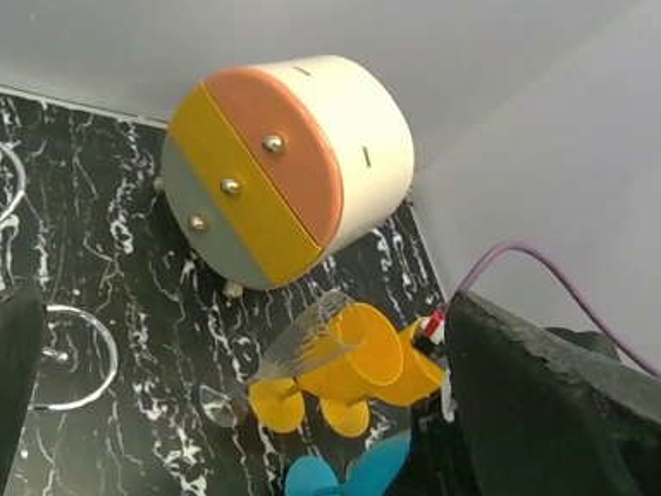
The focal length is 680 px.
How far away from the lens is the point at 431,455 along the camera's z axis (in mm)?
528

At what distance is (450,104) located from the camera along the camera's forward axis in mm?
1081

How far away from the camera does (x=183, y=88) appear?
0.873m

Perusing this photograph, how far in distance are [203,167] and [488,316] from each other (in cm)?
62.8

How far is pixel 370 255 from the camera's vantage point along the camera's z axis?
102.0cm

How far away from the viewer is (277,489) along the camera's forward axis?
2.352 ft

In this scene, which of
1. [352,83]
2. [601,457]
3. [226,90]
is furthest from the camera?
[352,83]

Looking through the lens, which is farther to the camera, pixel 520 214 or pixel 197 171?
pixel 520 214

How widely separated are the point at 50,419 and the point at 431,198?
0.781 m

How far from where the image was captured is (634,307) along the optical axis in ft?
3.037

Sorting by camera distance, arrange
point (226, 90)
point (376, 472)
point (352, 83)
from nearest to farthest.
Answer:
point (376, 472), point (226, 90), point (352, 83)

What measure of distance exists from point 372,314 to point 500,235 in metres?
0.458

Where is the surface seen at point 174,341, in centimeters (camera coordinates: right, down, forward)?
(-17.0, 10.1, 72.4)

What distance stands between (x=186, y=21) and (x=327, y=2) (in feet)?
0.583

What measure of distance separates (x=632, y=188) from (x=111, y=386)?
2.346 ft

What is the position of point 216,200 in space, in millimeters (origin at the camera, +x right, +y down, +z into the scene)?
(-126, -52, 732)

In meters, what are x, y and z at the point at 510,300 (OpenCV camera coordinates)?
(0.267, 0.077, 1.059)

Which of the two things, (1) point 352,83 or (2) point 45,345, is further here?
(1) point 352,83

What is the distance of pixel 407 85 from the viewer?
3.327 feet

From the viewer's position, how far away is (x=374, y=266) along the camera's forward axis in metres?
1.013

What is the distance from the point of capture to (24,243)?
664 mm

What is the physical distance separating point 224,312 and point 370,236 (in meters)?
0.327

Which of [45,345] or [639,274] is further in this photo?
[639,274]
